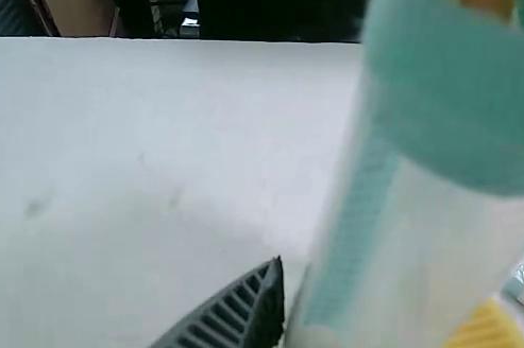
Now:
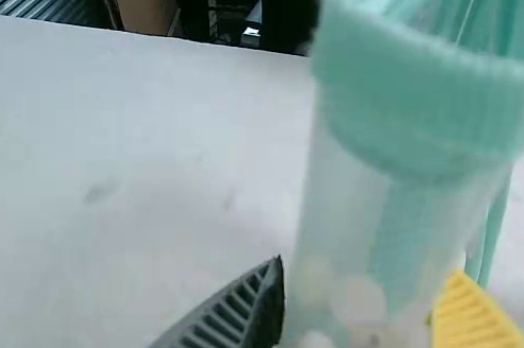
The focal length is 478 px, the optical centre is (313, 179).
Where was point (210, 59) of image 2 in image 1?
[145, 55]
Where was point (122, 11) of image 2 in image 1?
[55, 16]
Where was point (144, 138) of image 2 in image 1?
[82, 143]
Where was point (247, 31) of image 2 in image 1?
[185, 22]
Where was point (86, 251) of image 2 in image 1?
[32, 267]
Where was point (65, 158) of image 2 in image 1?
[0, 174]
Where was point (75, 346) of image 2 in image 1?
out of view
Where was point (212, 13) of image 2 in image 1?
[154, 8]
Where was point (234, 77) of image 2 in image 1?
[172, 71]
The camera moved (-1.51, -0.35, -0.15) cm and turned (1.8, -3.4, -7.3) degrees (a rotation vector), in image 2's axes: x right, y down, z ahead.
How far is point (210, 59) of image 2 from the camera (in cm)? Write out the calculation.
Same point in image 1: (145, 55)
Lens distortion: small
With the camera's turn undone = (145, 55) rotated by (-1.8, 3.4, 7.3) degrees = (193, 55)
Parallax in x = 193 - 210 = -17 px
Pixels from centre = 193 - 313 = -120 px
Depth = (focal length * move right - pixels from centre * move ahead) / parallax = (478 * (-1.51) - (-120) * (-0.15)) / (-17) = (-721.78 - 18) / (-17) = -739.78 / (-17) = 43.5 cm
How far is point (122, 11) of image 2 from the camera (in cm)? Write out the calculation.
Same point in image 1: (55, 16)
Lens distortion: small
With the camera's turn undone = (55, 16) rotated by (-1.8, 3.4, 7.3) degrees = (114, 8)
Parallax in x = 114 - 122 = -8 px, too small to triangulate
Estimated depth ≈ 95.1 cm
